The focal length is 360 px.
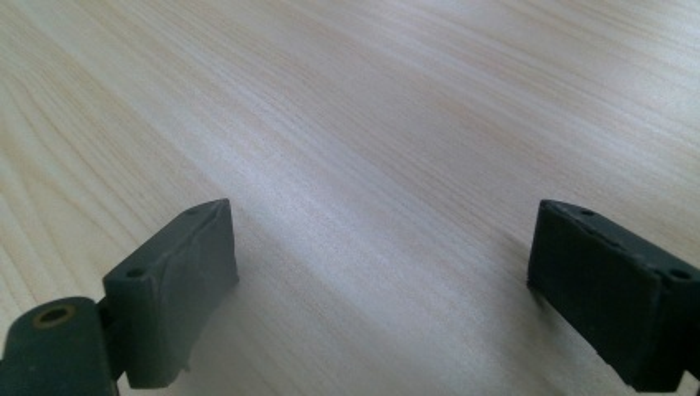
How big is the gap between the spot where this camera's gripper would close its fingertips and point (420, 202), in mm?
14

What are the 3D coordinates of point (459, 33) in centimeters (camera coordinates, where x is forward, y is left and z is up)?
(15.2, -4.7, 6.9)

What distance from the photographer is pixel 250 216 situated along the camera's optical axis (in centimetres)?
11.1

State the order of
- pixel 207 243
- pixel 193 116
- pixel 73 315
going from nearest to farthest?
pixel 73 315, pixel 207 243, pixel 193 116

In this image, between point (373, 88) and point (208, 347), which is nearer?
point (208, 347)

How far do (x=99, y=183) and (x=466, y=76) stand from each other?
13.6cm

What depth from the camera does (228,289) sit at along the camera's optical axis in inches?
3.82

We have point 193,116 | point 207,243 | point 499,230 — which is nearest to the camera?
point 207,243

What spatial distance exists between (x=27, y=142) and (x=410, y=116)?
13.5 centimetres

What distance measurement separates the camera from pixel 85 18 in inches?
6.14

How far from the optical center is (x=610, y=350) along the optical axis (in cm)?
6.6

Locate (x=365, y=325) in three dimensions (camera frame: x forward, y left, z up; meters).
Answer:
(0.096, -0.004, -0.034)

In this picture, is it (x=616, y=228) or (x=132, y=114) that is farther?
(x=132, y=114)

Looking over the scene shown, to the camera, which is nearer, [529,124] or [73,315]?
[73,315]

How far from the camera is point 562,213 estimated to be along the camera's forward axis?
7.8 centimetres

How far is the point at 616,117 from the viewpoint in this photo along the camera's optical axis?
0.424ft

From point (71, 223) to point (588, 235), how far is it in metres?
0.14

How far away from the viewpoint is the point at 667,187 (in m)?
0.12

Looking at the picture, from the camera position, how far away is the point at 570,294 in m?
0.08

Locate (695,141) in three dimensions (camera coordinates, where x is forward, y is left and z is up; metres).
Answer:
(0.124, -0.121, 0.020)

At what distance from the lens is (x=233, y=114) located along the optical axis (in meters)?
0.13

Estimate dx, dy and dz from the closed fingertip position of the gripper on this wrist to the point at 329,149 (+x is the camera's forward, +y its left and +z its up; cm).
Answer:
(1.1, 1.6, 2.3)

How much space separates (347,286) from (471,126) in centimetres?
7.2

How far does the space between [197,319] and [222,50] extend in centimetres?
11.5

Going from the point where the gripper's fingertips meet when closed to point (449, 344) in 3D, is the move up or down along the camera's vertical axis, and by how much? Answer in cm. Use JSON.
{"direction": "down", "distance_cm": 3.2}

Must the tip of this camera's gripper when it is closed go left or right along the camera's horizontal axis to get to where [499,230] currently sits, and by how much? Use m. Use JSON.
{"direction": "right", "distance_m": 0.037}
